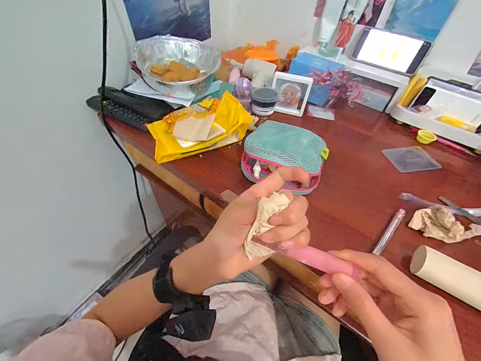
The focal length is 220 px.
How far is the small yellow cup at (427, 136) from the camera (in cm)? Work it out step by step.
Opposite edges: (415, 137), (437, 137)
Actual size parallel to the image plane ≈ 5.1 cm
Apparent size = 437 - 415 = 22 px
Depth = focal length · actual size / apparent size = 220 · 5.1 / 22 = 51.0 cm
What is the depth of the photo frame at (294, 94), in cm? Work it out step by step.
Opposite edges: (294, 74), (286, 114)
Actual size parallel to the image plane ≈ 9.8 cm
Apparent size = √((294 - 286)² + (114 - 74)²) = 41 px
Depth = focal length · actual size / apparent size = 220 · 9.8 / 41 = 52.6 cm
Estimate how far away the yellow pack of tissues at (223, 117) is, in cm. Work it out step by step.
Opposite edges: (154, 155), (251, 116)
Actual size parallel to the image plane ≈ 22.0 cm
Apparent size = √((251 - 154)² + (155 - 116)²) = 105 px
Depth = focal length · actual size / apparent size = 220 · 22.0 / 105 = 46.1 cm
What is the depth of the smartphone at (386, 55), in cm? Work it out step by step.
Opposite edges: (357, 40), (423, 59)
Actual size parallel to the image plane ≈ 17.5 cm
Apparent size = √((423 - 357)² + (59 - 40)²) = 69 px
Depth = focal length · actual size / apparent size = 220 · 17.5 / 69 = 55.8 cm
